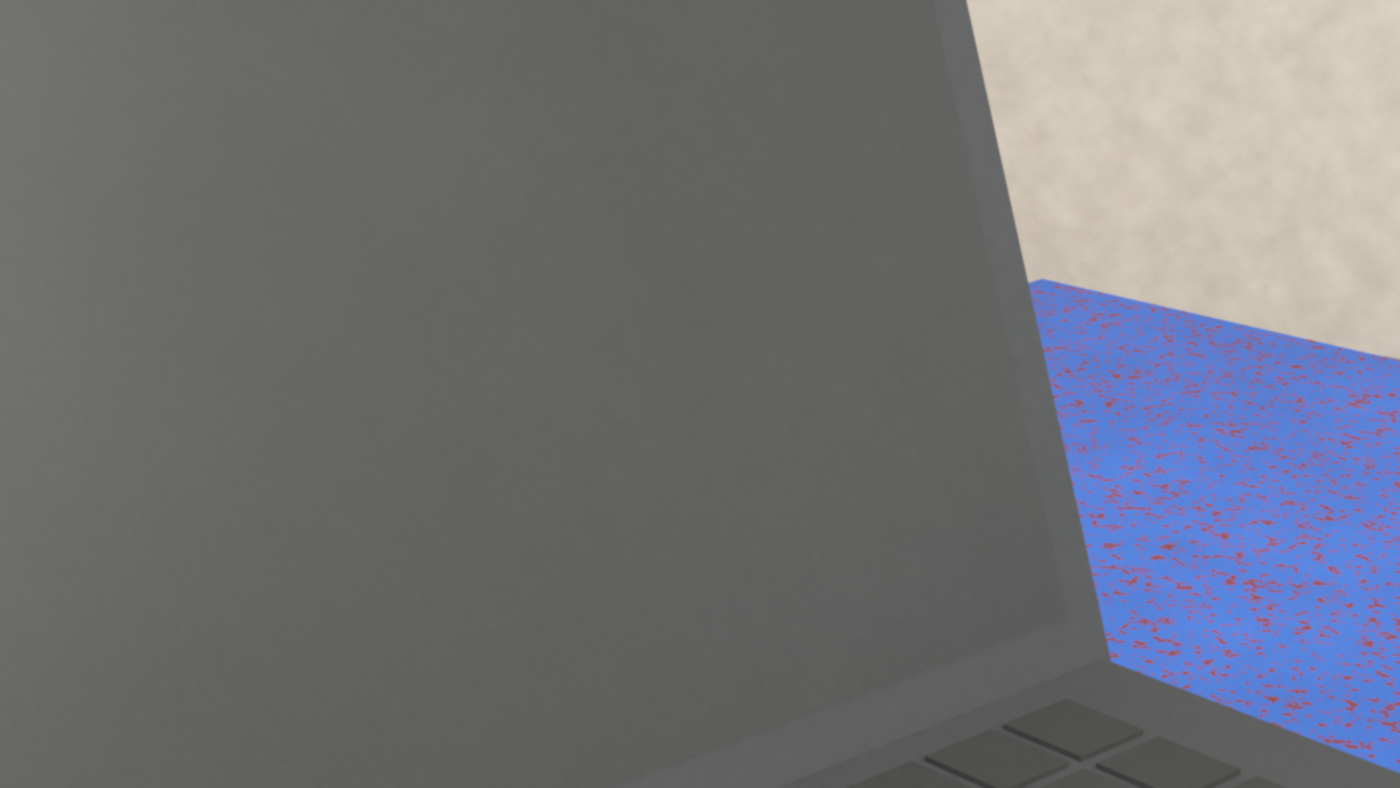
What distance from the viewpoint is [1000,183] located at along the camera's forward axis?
1.496 ft

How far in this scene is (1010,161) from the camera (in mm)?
3520

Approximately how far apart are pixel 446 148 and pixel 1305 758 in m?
0.168

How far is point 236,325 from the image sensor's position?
1.153 ft

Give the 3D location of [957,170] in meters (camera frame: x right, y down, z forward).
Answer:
(0.044, -0.038, 0.448)

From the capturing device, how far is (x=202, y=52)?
353 millimetres

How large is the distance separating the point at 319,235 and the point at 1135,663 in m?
0.196

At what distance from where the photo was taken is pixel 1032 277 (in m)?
3.544

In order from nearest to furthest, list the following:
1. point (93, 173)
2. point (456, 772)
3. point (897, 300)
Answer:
point (93, 173)
point (456, 772)
point (897, 300)

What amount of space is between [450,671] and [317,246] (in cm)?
6.2

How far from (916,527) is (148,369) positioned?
14.1 centimetres

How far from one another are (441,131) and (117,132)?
5.2 centimetres

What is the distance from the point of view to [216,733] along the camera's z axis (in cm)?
34.2

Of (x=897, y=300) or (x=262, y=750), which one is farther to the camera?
(x=897, y=300)

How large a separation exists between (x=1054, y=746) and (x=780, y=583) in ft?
0.172

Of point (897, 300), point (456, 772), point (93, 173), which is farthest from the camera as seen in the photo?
point (897, 300)

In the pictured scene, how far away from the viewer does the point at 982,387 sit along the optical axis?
44.6 cm

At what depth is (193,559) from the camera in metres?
0.343

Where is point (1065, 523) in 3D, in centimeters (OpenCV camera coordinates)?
(6.3, 2.2, 45.6)

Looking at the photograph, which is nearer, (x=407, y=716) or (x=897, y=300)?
(x=407, y=716)

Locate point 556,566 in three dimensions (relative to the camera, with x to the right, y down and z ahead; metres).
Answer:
(-0.021, 0.025, 0.382)

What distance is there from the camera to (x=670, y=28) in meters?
0.409

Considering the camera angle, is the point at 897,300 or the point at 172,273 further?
the point at 897,300
